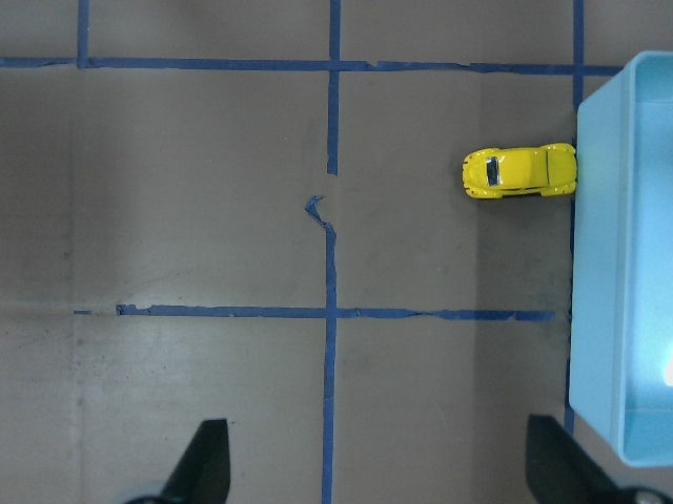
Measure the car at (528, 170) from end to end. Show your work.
Actual span ≈ 10.6 cm
Edge pixels: (462, 176), (577, 167)
Span in the image = sqrt((577 - 462)^2 + (176 - 167)^2) = 115 px
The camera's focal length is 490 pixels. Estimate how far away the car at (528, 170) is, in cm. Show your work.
Distance from the camera = focal length * actual span / span in the image = 490 * 10.6 / 115 = 45.2 cm
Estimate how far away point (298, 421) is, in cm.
48.1
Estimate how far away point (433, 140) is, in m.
0.47
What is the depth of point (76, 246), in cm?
47.4
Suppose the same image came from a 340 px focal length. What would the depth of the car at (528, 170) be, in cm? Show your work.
Distance from the camera = focal length * actual span / span in the image = 340 * 10.6 / 115 = 31.3 cm
